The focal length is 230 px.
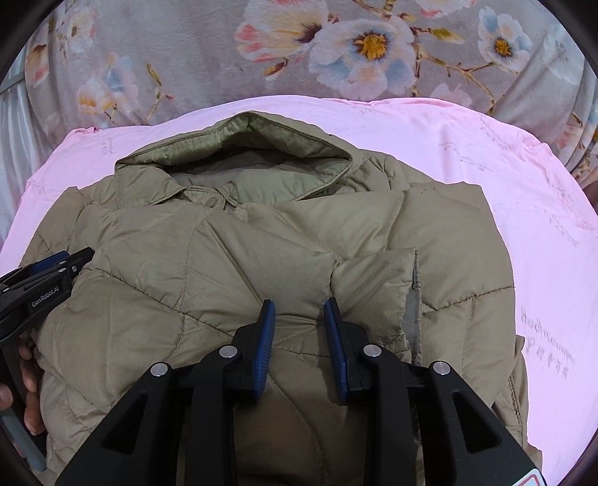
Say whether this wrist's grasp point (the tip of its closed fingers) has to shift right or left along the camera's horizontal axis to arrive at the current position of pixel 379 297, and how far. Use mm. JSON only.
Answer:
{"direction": "right", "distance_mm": 35}

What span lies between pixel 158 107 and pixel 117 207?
15.50 inches

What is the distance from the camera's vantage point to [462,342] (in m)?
0.087

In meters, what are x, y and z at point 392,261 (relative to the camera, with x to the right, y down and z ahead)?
(0.044, 0.005, 0.105)

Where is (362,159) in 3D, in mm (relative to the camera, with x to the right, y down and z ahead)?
(51, -74, 175)

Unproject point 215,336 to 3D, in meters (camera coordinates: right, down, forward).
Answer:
(-0.042, 0.042, 0.103)

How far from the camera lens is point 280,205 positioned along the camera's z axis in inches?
6.05

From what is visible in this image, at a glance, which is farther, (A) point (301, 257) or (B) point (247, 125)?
(B) point (247, 125)

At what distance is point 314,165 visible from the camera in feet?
0.596

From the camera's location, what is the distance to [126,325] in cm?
9.2

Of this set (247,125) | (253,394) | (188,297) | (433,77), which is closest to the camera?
(253,394)

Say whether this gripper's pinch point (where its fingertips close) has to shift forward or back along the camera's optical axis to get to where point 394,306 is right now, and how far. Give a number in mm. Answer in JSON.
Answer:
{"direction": "back", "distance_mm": 38}

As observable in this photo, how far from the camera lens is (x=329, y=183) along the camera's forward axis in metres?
0.170

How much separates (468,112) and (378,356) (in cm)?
54.8

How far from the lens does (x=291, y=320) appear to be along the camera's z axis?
113 millimetres

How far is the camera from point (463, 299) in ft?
0.322

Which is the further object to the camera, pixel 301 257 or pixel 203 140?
pixel 203 140

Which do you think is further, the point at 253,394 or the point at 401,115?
the point at 401,115

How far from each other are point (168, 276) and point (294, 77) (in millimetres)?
447

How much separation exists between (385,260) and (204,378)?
0.093 metres

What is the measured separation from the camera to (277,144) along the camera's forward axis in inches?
7.15

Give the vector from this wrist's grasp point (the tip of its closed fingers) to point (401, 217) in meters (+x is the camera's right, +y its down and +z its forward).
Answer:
(0.063, -0.058, 0.008)

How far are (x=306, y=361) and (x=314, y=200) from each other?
0.329ft

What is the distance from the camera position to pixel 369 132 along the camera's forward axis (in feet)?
0.958

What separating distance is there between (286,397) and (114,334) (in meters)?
0.093

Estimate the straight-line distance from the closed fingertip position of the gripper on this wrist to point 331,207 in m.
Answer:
0.069

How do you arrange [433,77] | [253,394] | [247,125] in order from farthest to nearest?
[433,77] > [247,125] > [253,394]
